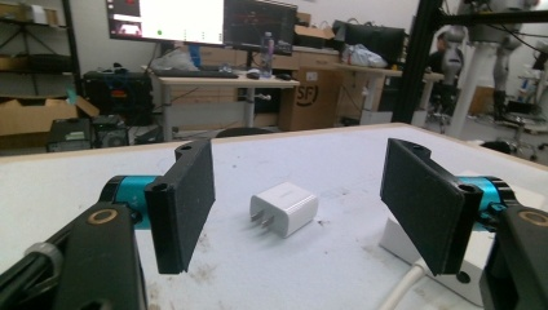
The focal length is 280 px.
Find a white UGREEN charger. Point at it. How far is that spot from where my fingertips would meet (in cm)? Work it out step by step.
Where the fingertips would meet: at (299, 159), depth: about 11.2 cm
White UGREEN charger: at (284, 206), depth: about 25.1 cm
Ahead = object depth - fingertip depth = 25.1 - 11.2 = 13.9 cm
Right of the fingertips: about 0.0 cm
Down from the fingertips: about 4.4 cm
Total distance = sqrt(ahead^2 + right^2 + down^2) = sqrt(13.9^2 + 0.0^2 + 4.4^2) = 14.6 cm
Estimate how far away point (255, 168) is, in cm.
38.9
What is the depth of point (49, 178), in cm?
31.0
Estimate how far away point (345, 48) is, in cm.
246.9
